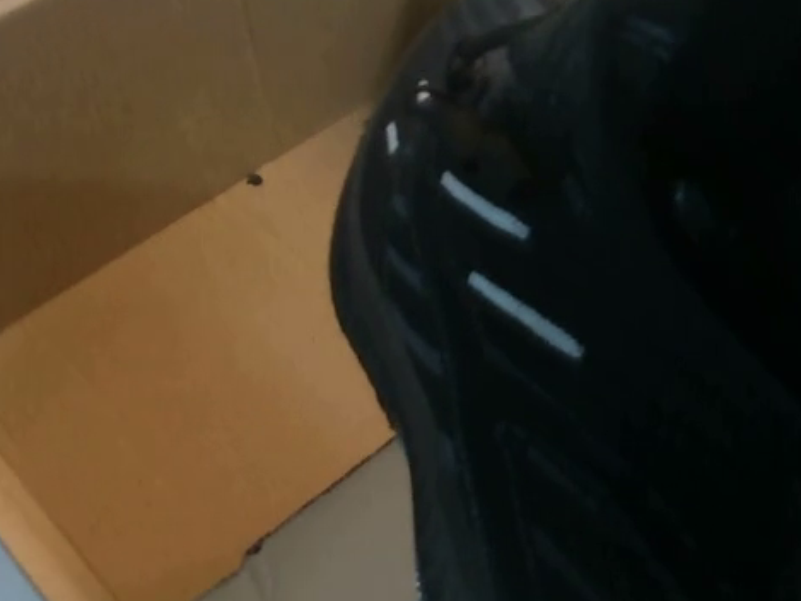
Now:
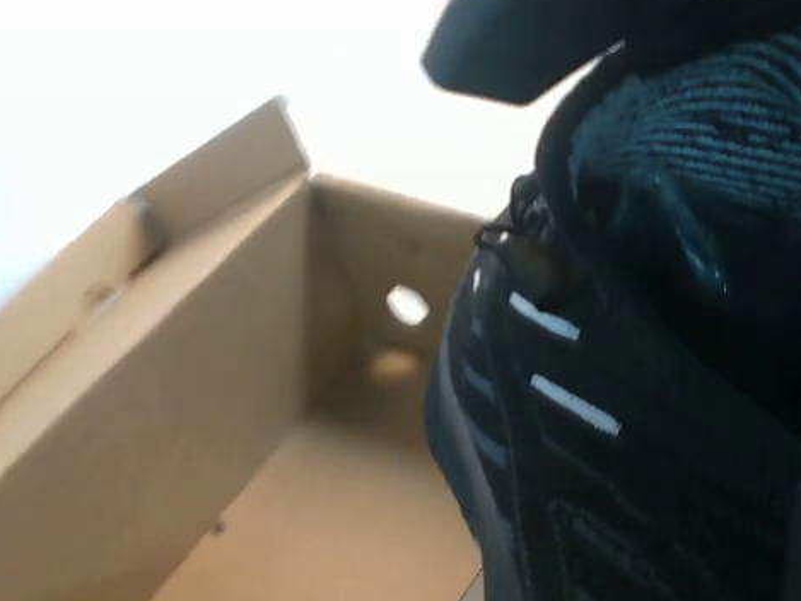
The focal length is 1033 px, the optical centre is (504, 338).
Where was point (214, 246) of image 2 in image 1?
out of view
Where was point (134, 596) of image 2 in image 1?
[143, 221]
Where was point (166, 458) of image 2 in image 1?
[221, 72]
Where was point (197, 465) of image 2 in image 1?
[252, 96]
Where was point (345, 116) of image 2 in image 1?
out of view
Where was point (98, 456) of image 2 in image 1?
[145, 33]
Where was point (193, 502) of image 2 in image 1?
[236, 140]
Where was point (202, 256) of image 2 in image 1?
out of view
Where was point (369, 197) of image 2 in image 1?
out of view
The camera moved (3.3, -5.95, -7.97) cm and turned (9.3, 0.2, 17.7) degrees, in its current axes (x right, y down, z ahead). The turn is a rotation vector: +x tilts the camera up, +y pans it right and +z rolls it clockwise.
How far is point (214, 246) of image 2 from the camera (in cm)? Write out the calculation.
Match in image 1: out of view, so can't triangulate
Depth ≈ 55.0 cm
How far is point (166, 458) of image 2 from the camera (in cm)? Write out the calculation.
Match in image 1: (221, 72)
Lens distortion: small
Without the rotation = (221, 72) rotated by (-9.3, -0.2, -17.7) degrees = (182, 338)
Shift in y = 338 - 458 = -120 px
Pixels from centre = 338 - 338 = 0 px
Depth = (focal length * move down - pixels from centre * move ahead) / shift = (1033 * (-5.95) - 0 * (-7.97)) / (-120) = (-6146.35 - 0) / (-120) = -6146.35 / (-120) = 51.2 cm
